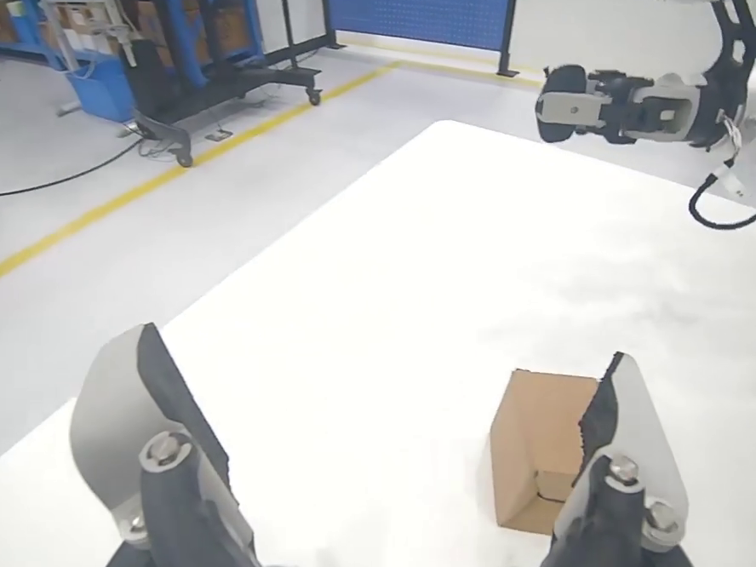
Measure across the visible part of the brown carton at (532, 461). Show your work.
Physical size ≈ 11.2 cm
Endpoints: (518, 528), (551, 374)
Size in the image = √((551 - 518)² + (528 - 374)²) = 157 px
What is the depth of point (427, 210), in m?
0.572
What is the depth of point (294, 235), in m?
0.521
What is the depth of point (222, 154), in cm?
202.0
